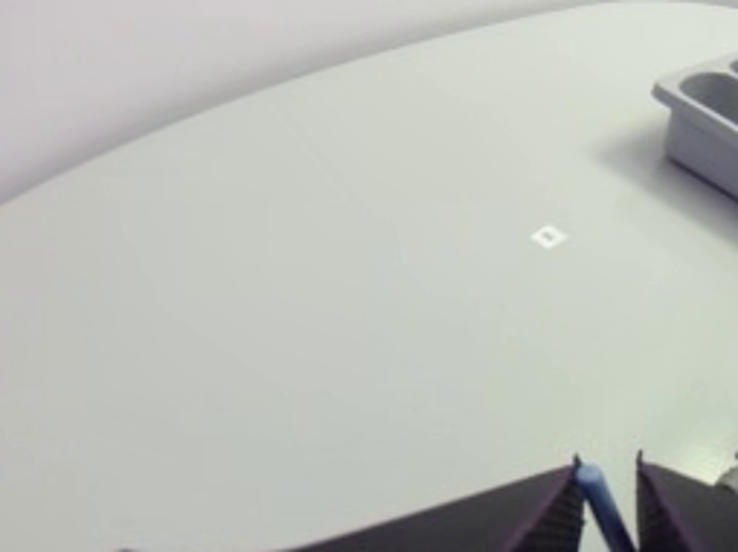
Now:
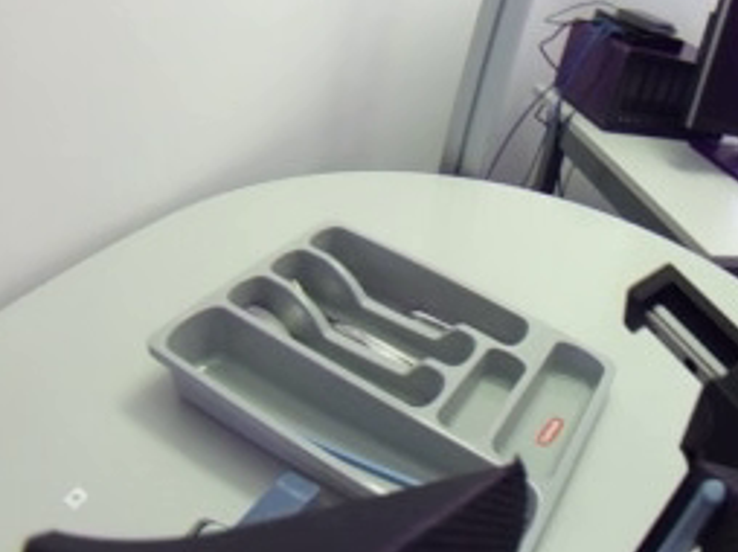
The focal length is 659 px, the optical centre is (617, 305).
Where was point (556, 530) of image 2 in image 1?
out of view
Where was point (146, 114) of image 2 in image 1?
out of view
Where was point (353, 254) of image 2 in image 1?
out of view
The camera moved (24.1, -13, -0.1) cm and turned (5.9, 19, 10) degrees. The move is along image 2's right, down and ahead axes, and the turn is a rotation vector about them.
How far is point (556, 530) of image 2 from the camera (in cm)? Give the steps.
Match in image 1: out of view, so can't triangulate
Depth by eye ≈ 51.3 cm
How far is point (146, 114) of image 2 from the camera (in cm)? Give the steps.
Match in image 1: out of view, so can't triangulate
Depth by eye ≈ 59.5 cm
